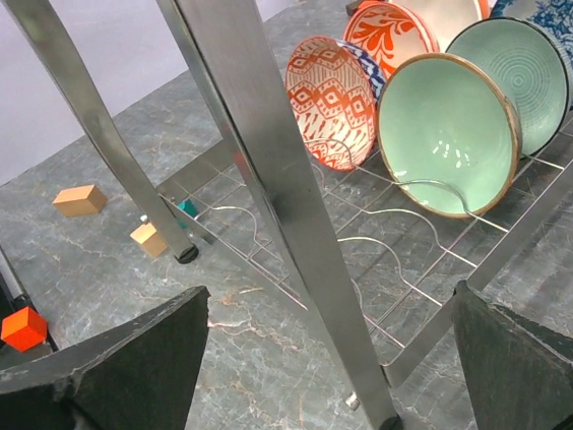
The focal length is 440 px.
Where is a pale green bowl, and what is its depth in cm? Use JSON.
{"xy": [448, 119], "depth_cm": 32.4}
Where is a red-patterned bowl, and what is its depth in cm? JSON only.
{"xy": [331, 97], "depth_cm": 43.2}
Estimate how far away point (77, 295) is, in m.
0.440
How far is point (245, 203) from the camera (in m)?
0.472
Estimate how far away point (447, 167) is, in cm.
34.7
